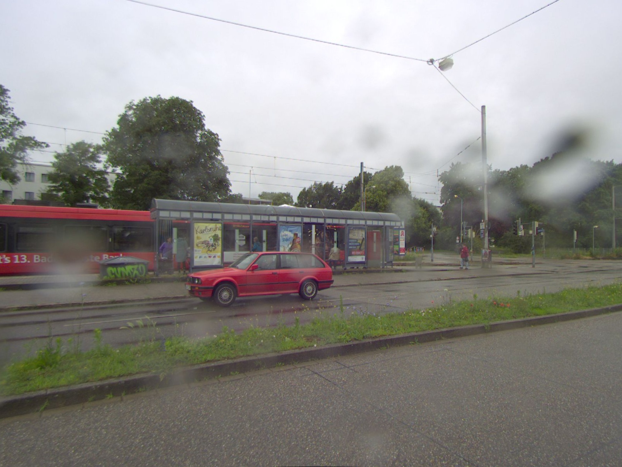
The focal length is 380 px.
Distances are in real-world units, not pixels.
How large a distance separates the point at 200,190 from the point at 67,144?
788 inches

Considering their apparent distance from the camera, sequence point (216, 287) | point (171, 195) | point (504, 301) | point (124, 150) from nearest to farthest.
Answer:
1. point (504, 301)
2. point (216, 287)
3. point (171, 195)
4. point (124, 150)

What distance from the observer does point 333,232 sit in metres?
19.6

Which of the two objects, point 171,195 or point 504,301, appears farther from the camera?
point 171,195

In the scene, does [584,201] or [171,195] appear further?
[584,201]

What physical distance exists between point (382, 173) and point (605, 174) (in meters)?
39.1

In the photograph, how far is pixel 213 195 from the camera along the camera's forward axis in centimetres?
4641

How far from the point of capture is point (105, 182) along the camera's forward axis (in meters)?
53.7

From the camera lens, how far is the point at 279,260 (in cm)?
1071

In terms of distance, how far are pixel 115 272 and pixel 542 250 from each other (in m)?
58.4

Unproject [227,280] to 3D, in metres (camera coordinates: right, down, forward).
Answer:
(-2.21, 1.20, 10.14)

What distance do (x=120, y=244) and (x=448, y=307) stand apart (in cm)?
1755

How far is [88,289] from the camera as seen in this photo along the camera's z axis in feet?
40.0

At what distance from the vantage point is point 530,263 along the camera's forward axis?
28419 millimetres

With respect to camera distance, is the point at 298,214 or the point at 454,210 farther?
the point at 454,210

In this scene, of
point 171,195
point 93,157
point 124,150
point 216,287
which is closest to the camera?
point 216,287

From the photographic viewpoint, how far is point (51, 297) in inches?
432

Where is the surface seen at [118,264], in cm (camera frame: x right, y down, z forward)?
(-712, 110, 1431)

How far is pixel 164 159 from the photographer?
4778cm

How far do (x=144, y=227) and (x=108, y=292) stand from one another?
11227mm

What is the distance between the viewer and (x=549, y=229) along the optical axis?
64.8 metres

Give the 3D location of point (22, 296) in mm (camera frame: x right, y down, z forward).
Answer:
(-8085, 1699, 10894)

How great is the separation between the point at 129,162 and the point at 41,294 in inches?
1413
